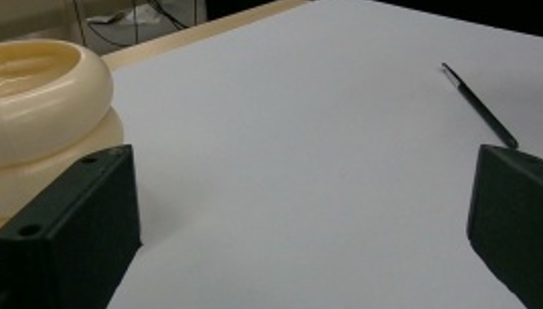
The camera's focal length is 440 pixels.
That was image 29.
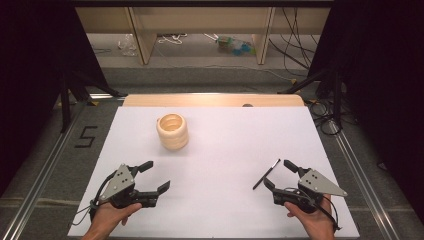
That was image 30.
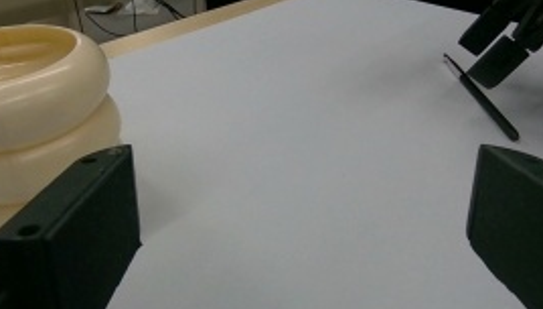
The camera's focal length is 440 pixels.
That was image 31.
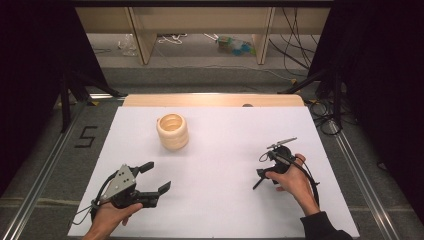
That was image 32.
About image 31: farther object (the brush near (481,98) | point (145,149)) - The brush near (481,98)
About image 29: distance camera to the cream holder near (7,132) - 20.3 cm
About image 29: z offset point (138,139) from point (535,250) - 27.2 cm
